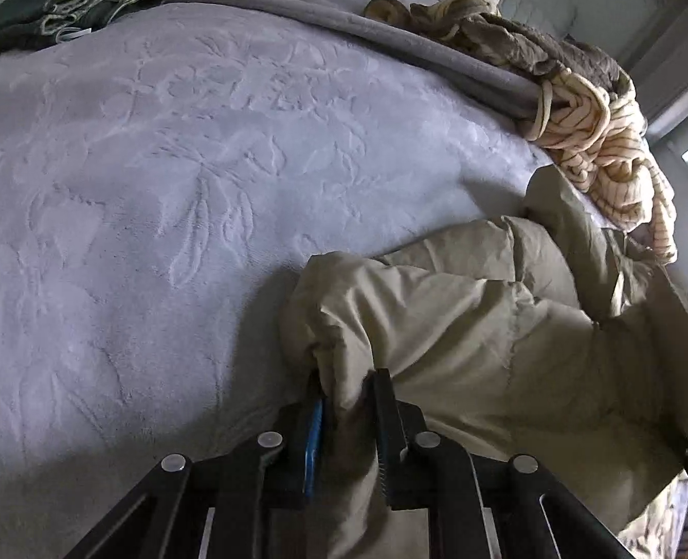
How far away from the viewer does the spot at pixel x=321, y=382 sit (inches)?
4.0 in

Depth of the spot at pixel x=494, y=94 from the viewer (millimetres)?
385 mm

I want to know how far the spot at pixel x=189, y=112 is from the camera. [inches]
6.2 in

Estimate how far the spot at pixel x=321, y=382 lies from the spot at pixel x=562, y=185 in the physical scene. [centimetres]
24.9 cm

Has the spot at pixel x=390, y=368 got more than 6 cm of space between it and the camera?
Yes

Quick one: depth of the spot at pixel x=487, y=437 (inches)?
4.5 in

